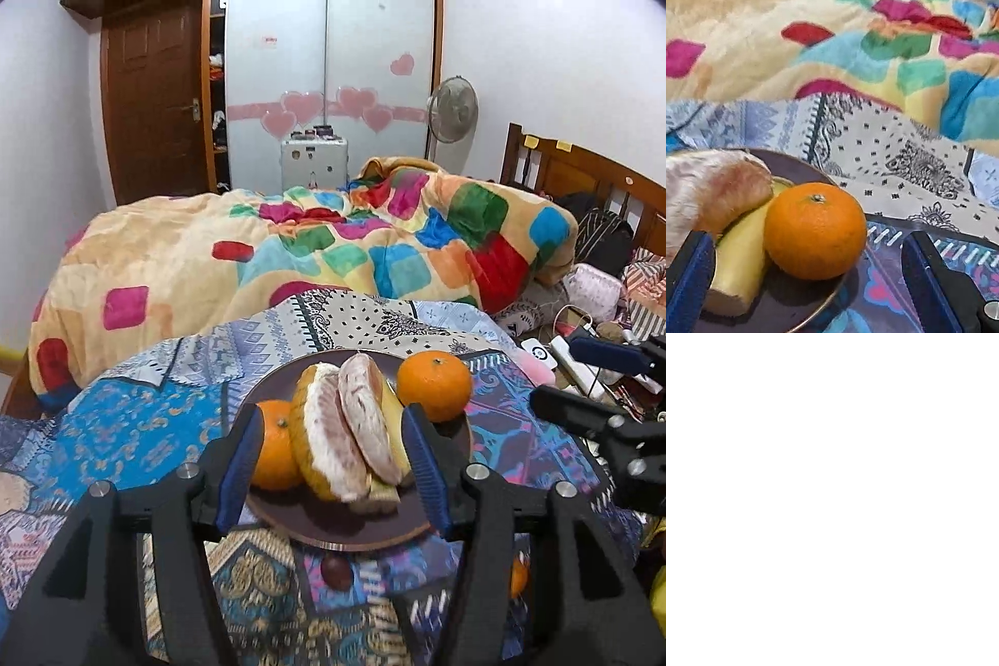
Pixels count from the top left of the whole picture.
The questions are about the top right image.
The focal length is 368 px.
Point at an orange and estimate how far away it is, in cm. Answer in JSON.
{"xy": [815, 234], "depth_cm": 20.0}
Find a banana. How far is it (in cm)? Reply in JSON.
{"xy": [746, 249], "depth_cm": 22.0}
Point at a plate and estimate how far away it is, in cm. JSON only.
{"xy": [793, 320], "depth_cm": 19.8}
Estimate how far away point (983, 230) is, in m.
0.258
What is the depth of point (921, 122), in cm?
46.8
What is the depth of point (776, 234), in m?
0.210
